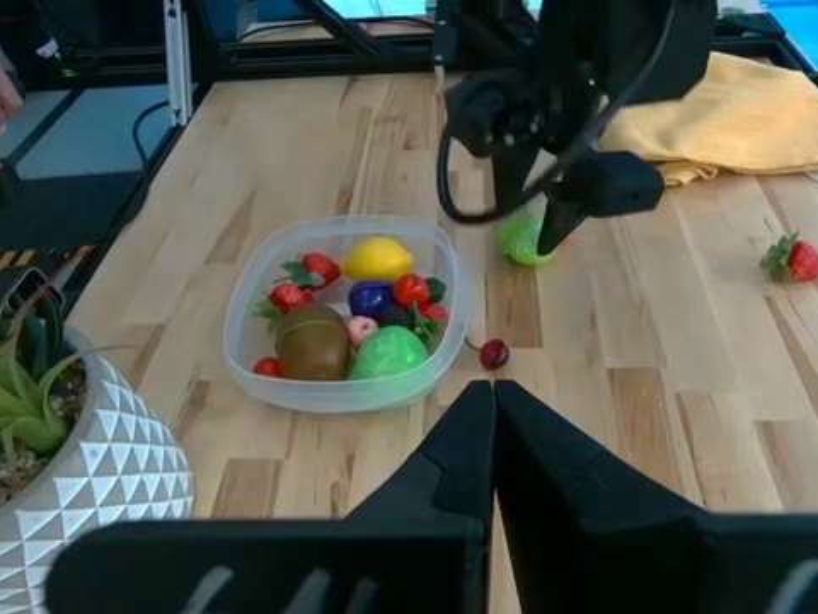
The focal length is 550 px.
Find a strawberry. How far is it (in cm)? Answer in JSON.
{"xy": [788, 263], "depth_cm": 43.2}
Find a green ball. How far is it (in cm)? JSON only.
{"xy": [391, 355], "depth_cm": 36.8}
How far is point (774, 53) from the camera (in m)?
0.678
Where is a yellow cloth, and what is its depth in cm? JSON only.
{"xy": [754, 125], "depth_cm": 53.6}
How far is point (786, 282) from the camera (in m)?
0.442
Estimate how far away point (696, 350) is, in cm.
40.4
